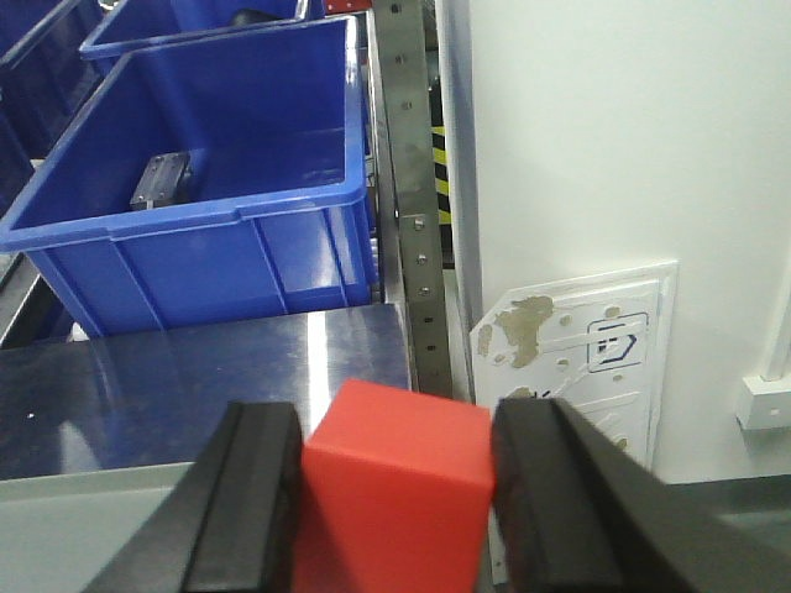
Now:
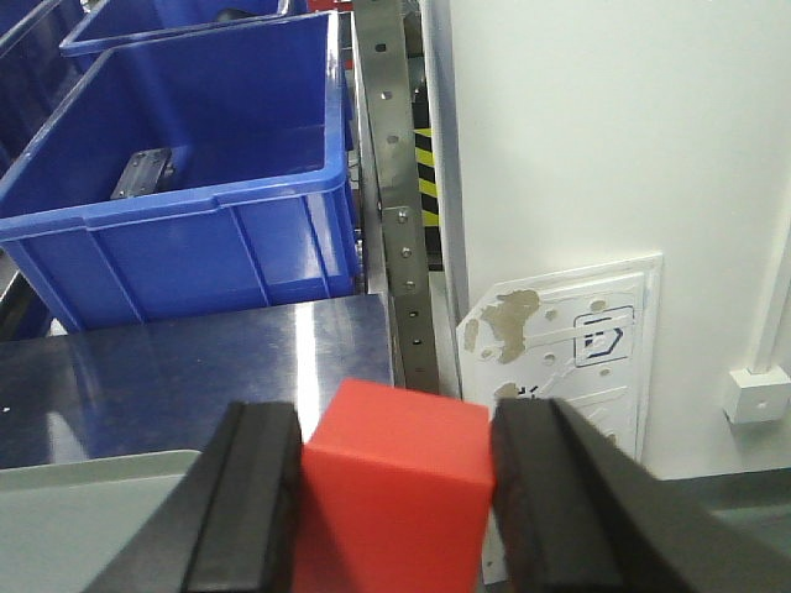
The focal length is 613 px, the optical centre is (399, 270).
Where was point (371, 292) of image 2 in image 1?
[388, 301]
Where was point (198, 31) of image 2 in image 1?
[216, 35]
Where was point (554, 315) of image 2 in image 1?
[568, 321]
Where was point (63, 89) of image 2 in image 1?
[81, 89]
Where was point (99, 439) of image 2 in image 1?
[121, 447]
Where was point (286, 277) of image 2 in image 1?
[304, 285]
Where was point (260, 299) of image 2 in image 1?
[278, 307]
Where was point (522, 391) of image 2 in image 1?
[534, 395]
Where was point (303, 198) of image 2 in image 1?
[323, 210]
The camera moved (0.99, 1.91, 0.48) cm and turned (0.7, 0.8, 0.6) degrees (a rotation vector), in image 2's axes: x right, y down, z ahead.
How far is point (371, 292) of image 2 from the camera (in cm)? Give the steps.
Same point in image 1: (388, 301)
Lens distortion: small
With the camera's turn undone = (388, 301) rotated by (-0.7, -0.8, -0.6) degrees = (380, 309)
Shift in y = 309 - 292 = 17 px
Pixels from centre = 309 - 270 = 39 px
Depth = (focal length * move down - pixels from centre * move ahead) / shift = (613 * 1.91 - 39 * 0.48) / 17 = (1170.83 - 18.72) / 17 = 1152.11 / 17 = 67.8 cm
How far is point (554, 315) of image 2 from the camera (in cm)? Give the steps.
Same point in image 1: (568, 321)
Lens distortion: small
With the camera's turn undone = (568, 321) rotated by (-0.7, -0.8, -0.6) degrees = (560, 327)
Shift in y = 327 - 315 = 12 px
Pixels from centre = 327 - 270 = 57 px
Depth = (focal length * move down - pixels from centre * move ahead) / shift = (613 * 1.91 - 57 * 0.48) / 12 = (1170.83 - 27.36) / 12 = 1143.47 / 12 = 95.3 cm
